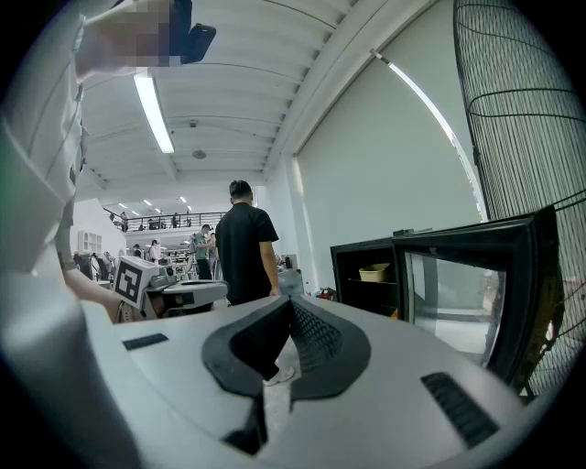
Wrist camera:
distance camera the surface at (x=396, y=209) 85.4cm.
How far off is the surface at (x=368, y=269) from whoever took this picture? 62.6cm.
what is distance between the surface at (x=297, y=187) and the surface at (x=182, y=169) 233.2cm.
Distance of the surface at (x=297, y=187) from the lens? 197.7cm.
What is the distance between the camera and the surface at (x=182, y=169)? 217.5cm.
